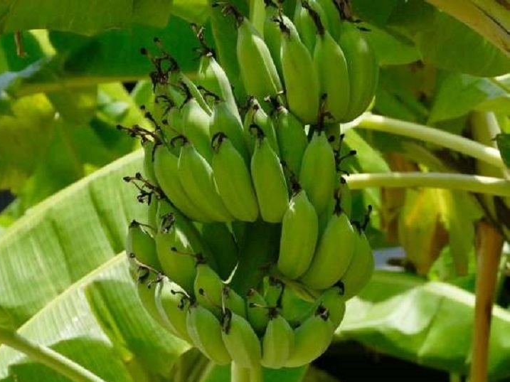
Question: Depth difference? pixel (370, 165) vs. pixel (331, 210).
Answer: 110cm

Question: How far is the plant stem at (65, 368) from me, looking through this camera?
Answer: 207cm

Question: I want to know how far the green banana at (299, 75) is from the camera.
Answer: 171cm

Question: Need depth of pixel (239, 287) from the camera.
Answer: 172cm

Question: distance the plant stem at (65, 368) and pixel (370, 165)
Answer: 96cm

